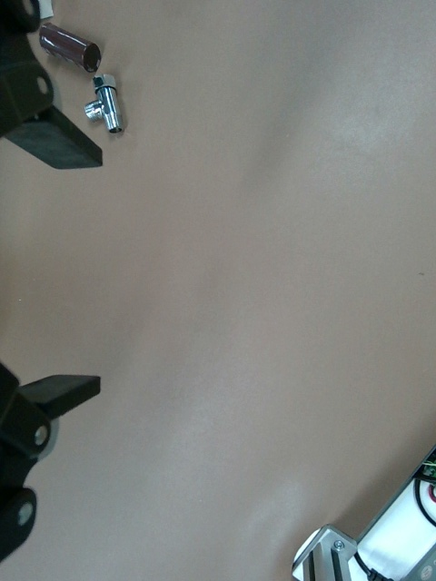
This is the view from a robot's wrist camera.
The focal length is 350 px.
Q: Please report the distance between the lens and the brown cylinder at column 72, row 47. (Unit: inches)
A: Approx. 15.1 inches
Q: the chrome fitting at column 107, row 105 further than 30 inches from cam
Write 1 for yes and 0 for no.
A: 0
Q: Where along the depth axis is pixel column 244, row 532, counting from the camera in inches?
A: Approx. 17.1 inches
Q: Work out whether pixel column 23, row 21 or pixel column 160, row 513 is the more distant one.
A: Pixel column 160, row 513
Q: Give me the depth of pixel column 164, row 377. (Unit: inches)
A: Approx. 17.0 inches
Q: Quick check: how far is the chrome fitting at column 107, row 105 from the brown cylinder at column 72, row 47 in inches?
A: Approx. 2.8 inches
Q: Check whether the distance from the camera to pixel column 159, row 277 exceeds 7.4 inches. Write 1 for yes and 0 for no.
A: 1
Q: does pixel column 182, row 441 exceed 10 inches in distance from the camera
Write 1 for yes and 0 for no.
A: 1
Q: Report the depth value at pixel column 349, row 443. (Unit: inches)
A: Approx. 15.6 inches
